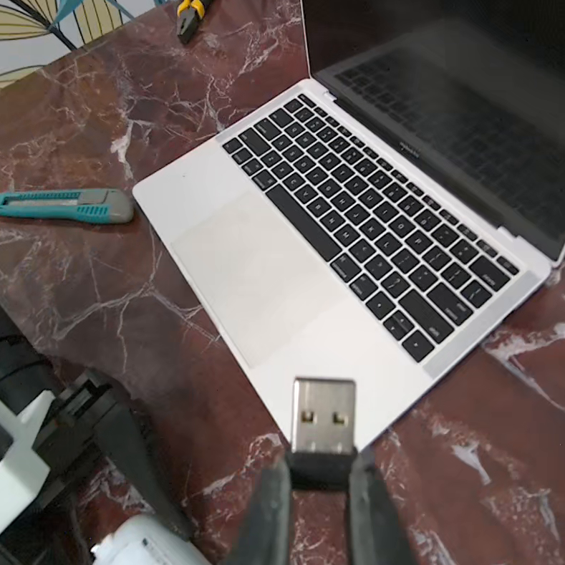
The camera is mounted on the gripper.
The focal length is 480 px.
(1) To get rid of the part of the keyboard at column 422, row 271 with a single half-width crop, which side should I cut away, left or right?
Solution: Right.
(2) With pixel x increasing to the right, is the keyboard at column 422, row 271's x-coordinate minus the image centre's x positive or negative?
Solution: Positive.
